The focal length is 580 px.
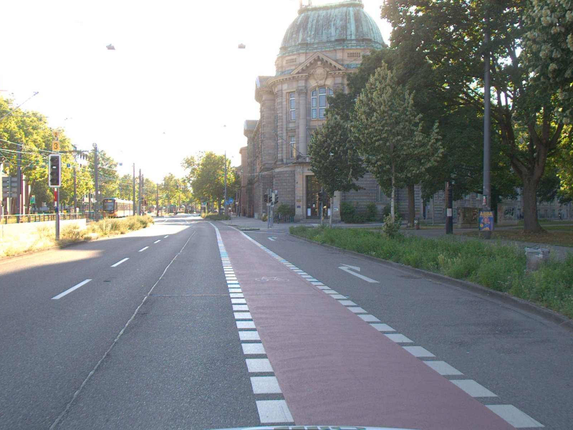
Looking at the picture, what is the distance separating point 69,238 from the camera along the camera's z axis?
24633 millimetres

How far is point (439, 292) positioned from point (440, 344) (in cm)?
465

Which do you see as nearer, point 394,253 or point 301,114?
point 394,253

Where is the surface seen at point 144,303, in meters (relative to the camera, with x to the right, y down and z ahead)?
(-2.29, 1.36, 9.37)

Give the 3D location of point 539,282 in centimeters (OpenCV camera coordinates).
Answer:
(455, 116, 1038)

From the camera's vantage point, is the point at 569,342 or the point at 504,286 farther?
the point at 504,286

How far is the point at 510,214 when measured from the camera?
148 feet

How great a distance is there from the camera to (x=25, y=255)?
17717mm

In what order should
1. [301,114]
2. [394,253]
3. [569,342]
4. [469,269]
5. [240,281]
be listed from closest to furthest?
[569,342]
[240,281]
[469,269]
[394,253]
[301,114]

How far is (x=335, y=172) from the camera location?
3775 cm

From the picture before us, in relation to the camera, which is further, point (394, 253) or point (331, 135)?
point (331, 135)

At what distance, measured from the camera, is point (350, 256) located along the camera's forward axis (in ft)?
69.6

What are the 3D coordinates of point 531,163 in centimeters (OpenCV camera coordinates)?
(1265, -255, 2977)

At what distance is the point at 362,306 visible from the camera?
375 inches

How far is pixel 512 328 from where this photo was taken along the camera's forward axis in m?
8.02

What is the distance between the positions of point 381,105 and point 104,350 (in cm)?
1855

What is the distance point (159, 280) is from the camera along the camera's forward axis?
41.5ft

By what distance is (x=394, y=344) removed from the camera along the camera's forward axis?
22.3 feet

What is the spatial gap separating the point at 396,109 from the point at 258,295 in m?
14.9

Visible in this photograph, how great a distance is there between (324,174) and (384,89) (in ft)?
50.7

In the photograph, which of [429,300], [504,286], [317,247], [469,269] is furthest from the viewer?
[317,247]

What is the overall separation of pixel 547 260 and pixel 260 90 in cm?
6816

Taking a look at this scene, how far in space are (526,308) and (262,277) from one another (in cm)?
580
